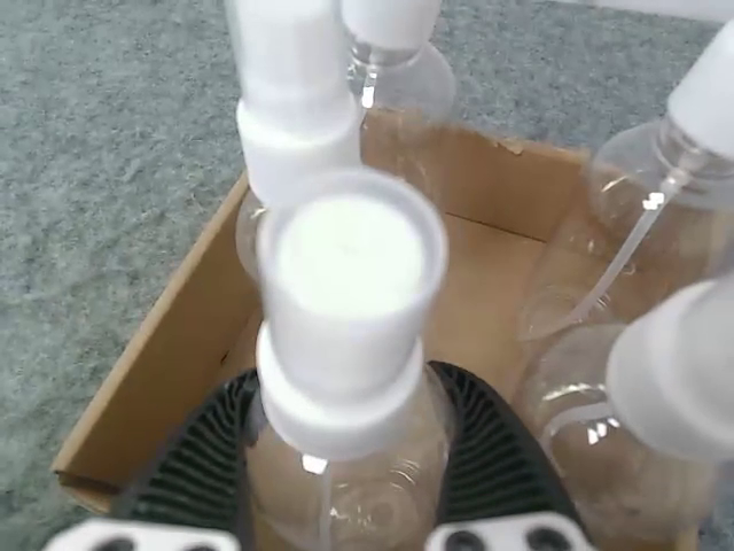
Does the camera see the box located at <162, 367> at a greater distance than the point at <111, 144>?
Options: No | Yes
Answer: No
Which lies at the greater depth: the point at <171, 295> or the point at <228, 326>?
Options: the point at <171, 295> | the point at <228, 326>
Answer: the point at <228, 326>
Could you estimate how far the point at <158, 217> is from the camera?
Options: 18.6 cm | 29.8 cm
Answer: 29.8 cm
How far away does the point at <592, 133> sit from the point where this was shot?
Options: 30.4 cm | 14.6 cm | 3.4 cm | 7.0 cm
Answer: 30.4 cm
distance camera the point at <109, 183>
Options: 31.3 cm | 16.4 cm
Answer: 31.3 cm
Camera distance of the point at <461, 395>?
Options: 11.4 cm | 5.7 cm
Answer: 11.4 cm
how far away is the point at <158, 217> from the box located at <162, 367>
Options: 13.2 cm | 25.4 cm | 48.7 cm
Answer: 13.2 cm
